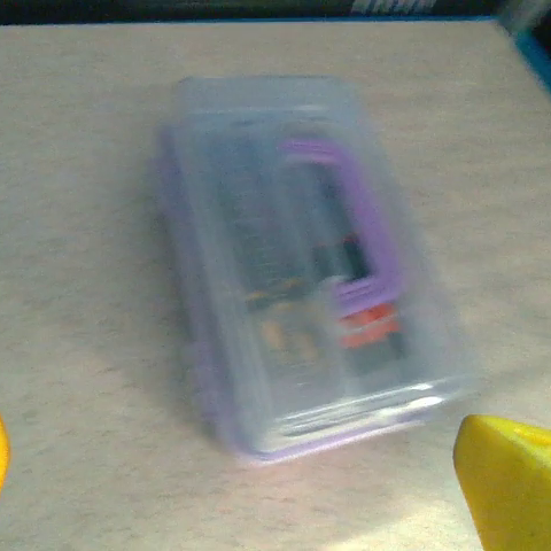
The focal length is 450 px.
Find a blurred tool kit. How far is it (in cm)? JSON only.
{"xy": [299, 264], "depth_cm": 28.1}
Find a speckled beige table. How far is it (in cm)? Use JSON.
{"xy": [6, 230], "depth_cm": 37.0}
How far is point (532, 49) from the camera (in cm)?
67.3
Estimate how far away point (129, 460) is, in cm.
31.5
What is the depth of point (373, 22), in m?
0.607
